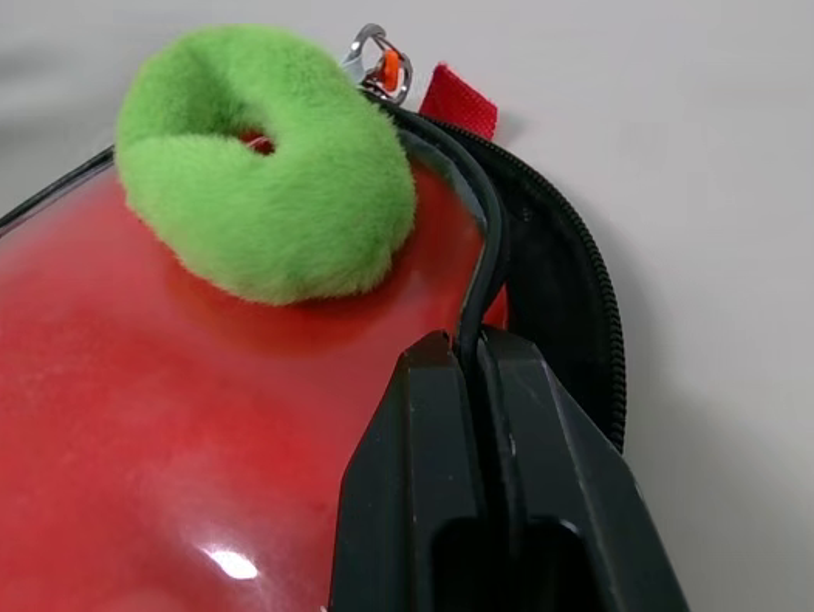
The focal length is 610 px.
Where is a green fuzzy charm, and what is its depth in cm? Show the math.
Location: (263, 163)
Endpoints: (176, 252), (355, 87)
Span in the image = sqrt((355 - 176)^2 + (252 - 87)^2) = 243 px
Physical span: about 4.7 cm
Distance = focal length * physical span / span in the image = 610 * 4.7 / 243 = 11.8 cm
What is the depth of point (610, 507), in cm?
6.1
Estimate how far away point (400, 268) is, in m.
0.114
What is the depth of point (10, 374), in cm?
12.2
